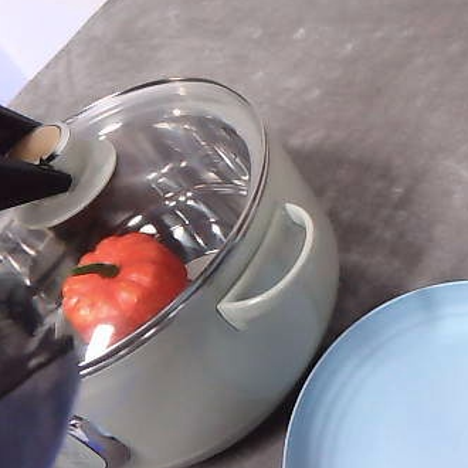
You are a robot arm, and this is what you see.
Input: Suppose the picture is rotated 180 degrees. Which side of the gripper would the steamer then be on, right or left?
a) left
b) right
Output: b
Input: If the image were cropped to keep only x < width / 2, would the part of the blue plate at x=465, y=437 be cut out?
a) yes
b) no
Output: a
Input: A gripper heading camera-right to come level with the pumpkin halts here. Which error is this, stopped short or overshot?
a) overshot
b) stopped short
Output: a
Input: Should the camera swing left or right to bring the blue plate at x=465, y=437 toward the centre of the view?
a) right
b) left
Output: a
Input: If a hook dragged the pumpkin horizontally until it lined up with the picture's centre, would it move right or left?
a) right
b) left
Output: a
